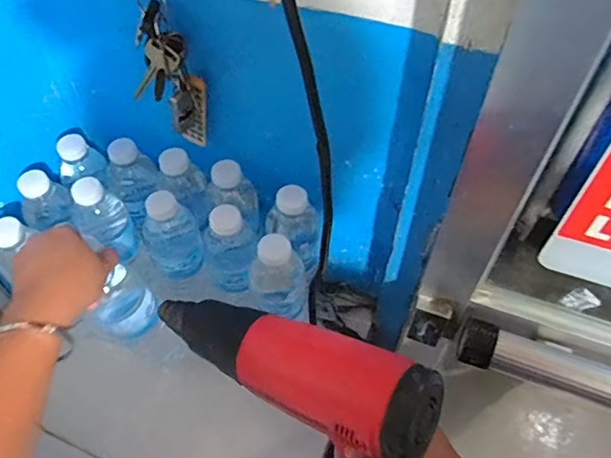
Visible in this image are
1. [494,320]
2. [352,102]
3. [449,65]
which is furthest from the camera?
[494,320]

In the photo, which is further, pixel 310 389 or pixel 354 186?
pixel 354 186

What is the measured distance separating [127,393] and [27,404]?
0.28m

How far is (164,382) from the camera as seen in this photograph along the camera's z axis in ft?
1.99

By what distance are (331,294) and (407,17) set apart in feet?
1.29

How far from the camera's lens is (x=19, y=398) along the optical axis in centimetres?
32.2

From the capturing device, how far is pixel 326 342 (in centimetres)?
40.2

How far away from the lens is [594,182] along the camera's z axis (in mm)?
371

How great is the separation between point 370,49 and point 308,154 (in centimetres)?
14.4

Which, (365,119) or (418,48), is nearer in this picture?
(418,48)

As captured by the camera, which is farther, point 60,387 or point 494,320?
point 60,387

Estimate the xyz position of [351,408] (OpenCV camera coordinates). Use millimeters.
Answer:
(31, 126, 368)

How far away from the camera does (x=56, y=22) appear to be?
1.712 ft

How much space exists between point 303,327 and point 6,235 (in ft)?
1.03

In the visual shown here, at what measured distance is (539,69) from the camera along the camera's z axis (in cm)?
111.5

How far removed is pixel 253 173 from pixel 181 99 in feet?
0.44

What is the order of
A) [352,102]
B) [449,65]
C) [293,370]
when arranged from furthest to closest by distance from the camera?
[352,102] > [293,370] > [449,65]

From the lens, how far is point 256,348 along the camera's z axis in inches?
16.74

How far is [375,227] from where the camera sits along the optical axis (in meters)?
0.57

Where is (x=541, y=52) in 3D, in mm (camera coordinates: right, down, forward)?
(468, -352, 1096)

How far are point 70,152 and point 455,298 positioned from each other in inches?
17.34

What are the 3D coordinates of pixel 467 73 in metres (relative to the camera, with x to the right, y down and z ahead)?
(0.107, -0.104, 0.362)

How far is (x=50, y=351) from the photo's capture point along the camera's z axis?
13.69 inches
